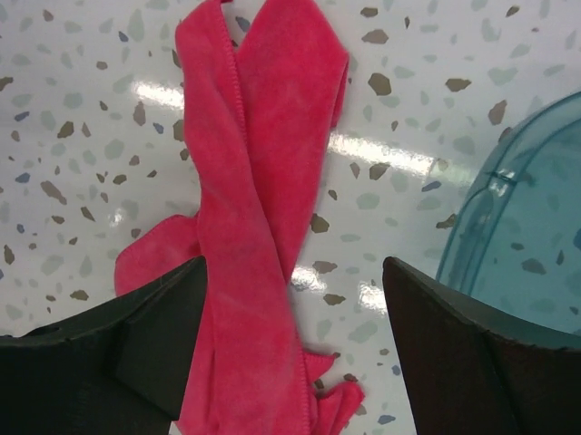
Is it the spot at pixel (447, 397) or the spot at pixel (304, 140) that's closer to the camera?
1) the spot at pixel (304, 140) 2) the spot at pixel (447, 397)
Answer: 2
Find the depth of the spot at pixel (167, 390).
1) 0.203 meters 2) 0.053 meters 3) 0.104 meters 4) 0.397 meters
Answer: 3
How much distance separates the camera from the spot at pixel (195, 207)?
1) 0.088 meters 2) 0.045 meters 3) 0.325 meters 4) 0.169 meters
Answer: 3
